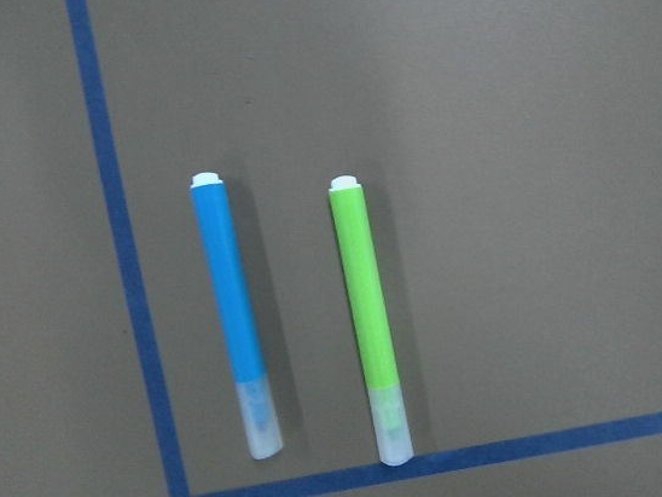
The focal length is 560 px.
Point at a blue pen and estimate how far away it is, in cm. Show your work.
Location: (208, 191)
Edges: (204, 174), (269, 456)
Apparent size = √((269 − 204)² + (456 − 174)²) = 289 px
Real size ≈ 13.4 cm
Distance from the camera = focal length × real size ÷ apparent size = 560 × 13.4 ÷ 289 = 26.0 cm
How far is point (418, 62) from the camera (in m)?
0.267
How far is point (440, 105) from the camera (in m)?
0.266
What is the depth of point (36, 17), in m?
0.273
